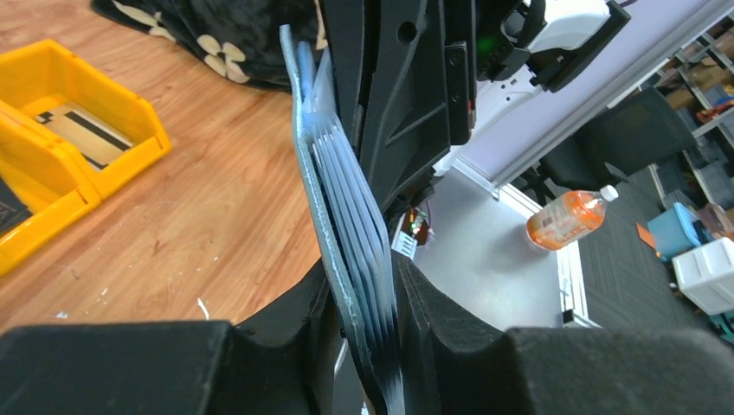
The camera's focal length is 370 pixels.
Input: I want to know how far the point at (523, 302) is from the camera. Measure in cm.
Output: 76.5 cm
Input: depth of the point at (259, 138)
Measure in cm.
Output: 64.9 cm
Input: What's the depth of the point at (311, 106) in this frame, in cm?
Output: 12.4 cm
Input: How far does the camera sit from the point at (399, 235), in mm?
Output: 692 mm
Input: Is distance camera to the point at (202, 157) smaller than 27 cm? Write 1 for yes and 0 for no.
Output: 0
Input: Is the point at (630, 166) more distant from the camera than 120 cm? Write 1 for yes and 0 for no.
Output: 1
